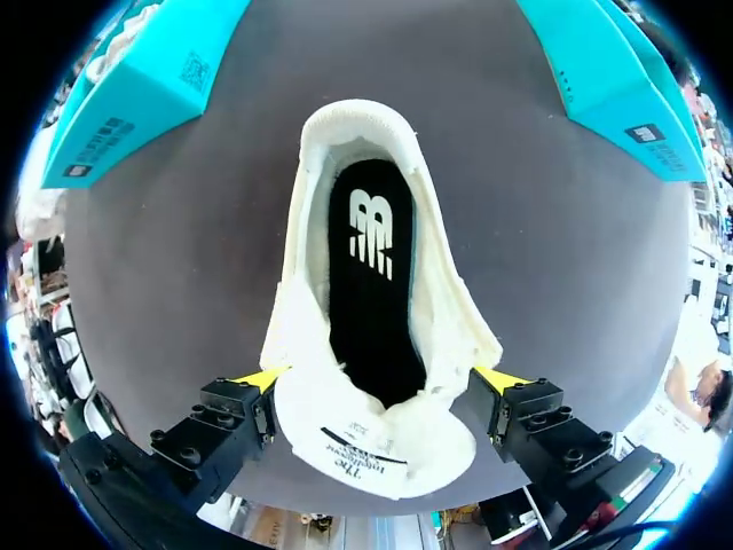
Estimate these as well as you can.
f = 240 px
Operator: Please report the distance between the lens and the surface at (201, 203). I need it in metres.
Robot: 0.179 meters
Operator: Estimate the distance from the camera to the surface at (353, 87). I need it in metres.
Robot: 0.165 meters
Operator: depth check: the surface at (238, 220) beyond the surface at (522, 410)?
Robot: yes
